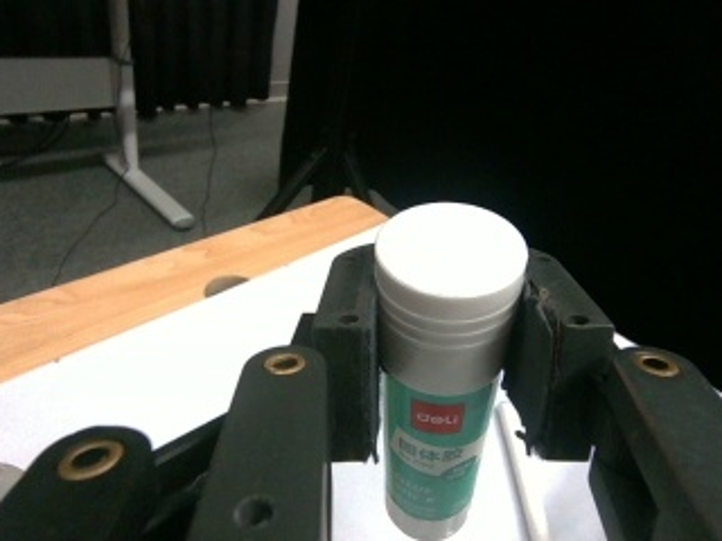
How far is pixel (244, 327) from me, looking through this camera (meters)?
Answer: 0.396 m.
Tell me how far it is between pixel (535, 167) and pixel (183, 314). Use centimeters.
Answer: 85.7 cm.
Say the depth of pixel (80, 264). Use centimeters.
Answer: 135.5 cm.
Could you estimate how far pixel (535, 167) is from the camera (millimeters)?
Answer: 1030 mm.
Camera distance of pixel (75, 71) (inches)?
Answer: 58.0 in.
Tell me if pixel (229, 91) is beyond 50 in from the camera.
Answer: Yes.
